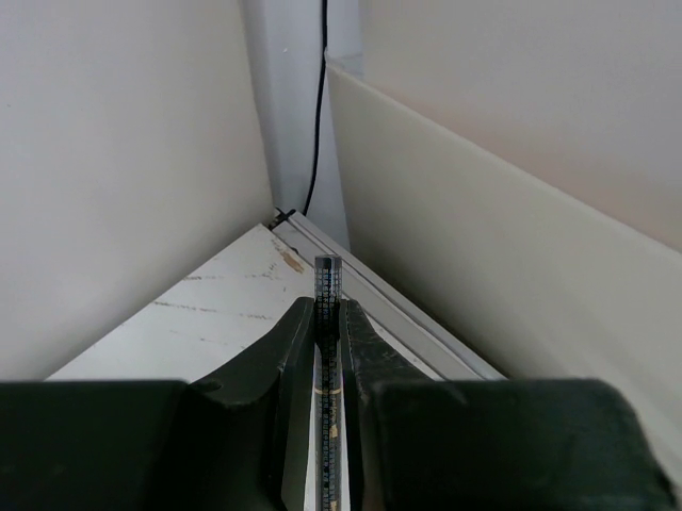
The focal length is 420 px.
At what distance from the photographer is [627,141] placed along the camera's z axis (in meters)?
0.221

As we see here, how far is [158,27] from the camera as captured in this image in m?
0.260

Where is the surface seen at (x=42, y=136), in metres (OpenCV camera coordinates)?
(-0.178, -0.074, 0.243)

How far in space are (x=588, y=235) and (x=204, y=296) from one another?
313 mm

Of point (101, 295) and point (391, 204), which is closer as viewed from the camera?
point (101, 295)

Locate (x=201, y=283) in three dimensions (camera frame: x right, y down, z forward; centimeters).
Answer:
(-13.4, 2.1, 39.2)

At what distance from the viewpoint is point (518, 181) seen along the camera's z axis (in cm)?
27.4

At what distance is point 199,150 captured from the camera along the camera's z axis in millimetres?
347

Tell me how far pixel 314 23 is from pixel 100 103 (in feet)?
0.904

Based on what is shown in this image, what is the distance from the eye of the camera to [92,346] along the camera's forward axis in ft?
1.152

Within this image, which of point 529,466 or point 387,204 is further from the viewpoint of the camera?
point 387,204

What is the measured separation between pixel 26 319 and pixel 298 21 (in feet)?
1.222

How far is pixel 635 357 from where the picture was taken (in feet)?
0.919

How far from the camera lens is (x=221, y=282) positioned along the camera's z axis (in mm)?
394

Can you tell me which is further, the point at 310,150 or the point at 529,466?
the point at 310,150

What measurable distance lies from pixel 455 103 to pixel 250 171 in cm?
20.6

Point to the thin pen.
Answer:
[327, 281]

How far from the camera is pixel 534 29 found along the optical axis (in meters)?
0.224
